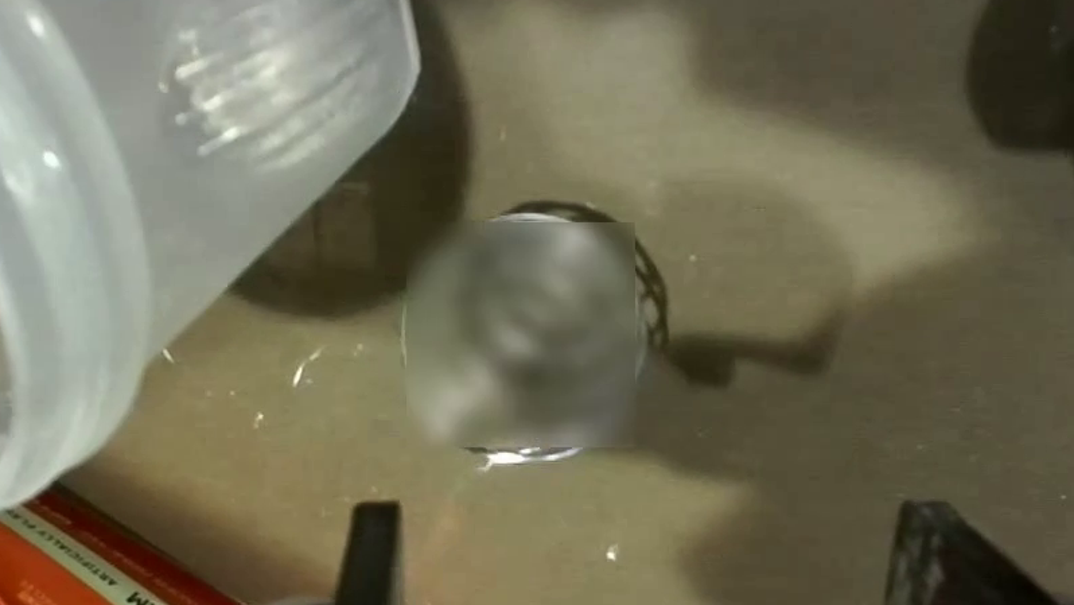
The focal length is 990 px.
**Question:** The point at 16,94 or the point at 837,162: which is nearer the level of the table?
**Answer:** It's the point at 837,162.

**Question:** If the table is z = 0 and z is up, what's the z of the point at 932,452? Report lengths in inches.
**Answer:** It's 0.0 inches up.

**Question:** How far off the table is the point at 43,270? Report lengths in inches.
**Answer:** Its height is 5.0 inches.

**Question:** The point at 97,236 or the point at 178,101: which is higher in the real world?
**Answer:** It's the point at 97,236.

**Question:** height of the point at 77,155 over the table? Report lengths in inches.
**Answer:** It's 4.7 inches up.

